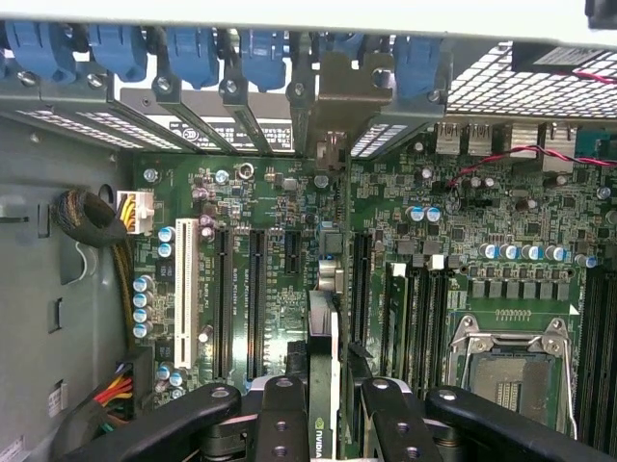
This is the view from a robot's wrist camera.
the surface at <39, 193> camera distance: 0.15 m.
the surface at <277, 252> camera distance: 0.23 m.
the surface at <425, 341> camera distance: 0.23 m.
the surface at <37, 368> camera distance: 0.16 m.
the surface at <609, 192> camera distance: 0.23 m.
the surface at <222, 192> camera distance: 0.22 m.
distance camera to the surface at <158, 390>: 0.22 m.
